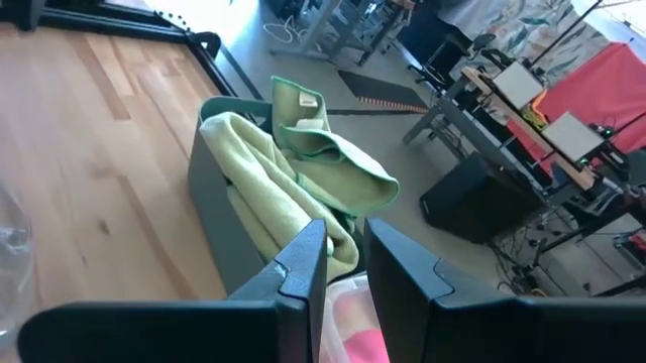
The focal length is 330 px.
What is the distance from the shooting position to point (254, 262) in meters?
0.309

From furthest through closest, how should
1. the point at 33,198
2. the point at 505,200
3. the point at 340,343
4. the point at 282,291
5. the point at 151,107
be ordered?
1. the point at 505,200
2. the point at 151,107
3. the point at 33,198
4. the point at 340,343
5. the point at 282,291

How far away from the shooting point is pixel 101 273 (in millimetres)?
336

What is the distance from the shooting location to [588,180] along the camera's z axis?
2220 millimetres

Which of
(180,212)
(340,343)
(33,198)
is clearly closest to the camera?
(340,343)

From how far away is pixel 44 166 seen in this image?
374mm

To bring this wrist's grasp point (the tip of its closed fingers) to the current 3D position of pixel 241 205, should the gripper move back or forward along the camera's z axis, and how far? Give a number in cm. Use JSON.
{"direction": "forward", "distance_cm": 19.1}

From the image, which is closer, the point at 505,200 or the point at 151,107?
the point at 151,107

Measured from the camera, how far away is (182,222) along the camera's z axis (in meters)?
0.422

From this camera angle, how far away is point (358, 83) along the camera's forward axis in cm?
345.8

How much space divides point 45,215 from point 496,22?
490.9 centimetres

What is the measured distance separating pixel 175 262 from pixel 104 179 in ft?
0.451

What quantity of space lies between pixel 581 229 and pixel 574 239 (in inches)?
5.11

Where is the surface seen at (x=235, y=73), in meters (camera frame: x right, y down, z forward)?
(-0.618, -0.763, 2.363)

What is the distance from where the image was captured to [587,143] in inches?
84.68

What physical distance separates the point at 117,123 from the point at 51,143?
0.087 meters

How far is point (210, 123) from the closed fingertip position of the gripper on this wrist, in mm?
263

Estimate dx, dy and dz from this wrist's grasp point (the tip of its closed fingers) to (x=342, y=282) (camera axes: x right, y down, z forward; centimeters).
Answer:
(0.8, 7.5, 18.9)

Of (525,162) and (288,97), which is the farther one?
(525,162)

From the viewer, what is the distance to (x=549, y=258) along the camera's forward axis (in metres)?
2.873

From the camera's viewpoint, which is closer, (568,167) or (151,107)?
(151,107)

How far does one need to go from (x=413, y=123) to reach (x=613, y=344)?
3.689 m

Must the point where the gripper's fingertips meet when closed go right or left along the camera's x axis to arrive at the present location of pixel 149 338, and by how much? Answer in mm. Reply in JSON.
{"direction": "left", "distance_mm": 28}

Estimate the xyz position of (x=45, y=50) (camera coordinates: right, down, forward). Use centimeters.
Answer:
(-40.8, -19.0, 48.2)

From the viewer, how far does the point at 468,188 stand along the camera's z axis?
216.5cm

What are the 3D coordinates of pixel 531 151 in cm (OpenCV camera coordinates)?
(170.4, -22.4, 265.7)
